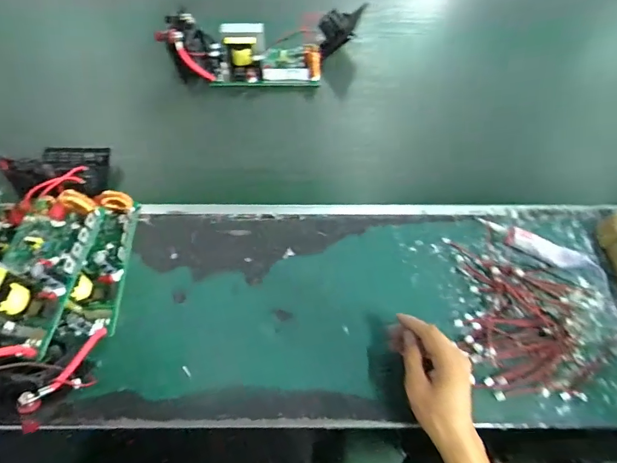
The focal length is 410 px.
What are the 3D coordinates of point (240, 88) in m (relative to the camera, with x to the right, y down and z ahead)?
(-0.121, -0.252, 0.725)

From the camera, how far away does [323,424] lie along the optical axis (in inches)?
18.10

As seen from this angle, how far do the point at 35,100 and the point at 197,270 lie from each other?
1.269 metres

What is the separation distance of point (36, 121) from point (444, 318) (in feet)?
5.002

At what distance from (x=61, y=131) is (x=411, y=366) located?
4.995 feet

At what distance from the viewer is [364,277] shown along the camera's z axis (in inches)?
21.41

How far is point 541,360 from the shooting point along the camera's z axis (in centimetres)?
47.8

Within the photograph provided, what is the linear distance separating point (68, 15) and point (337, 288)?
1.380 m

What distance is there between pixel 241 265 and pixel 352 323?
0.165 meters

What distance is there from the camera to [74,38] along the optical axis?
1372 millimetres

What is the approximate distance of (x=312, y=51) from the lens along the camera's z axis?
720 mm

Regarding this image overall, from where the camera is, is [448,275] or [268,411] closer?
[268,411]

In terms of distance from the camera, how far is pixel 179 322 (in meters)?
0.508

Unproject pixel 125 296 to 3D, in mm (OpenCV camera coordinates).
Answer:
(-233, 82, 522)

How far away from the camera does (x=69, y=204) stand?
0.484 m

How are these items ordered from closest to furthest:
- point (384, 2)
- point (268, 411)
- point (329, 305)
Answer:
point (268, 411)
point (329, 305)
point (384, 2)

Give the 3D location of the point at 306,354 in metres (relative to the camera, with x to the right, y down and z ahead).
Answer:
(-0.002, 0.149, 0.495)

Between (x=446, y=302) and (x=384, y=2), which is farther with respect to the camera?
(x=384, y=2)

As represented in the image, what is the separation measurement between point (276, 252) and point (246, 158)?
396 mm

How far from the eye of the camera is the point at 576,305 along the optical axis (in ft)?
1.642

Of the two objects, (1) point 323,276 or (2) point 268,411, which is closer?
(2) point 268,411

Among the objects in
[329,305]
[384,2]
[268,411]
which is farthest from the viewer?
[384,2]

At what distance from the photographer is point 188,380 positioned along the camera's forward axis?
0.484 meters
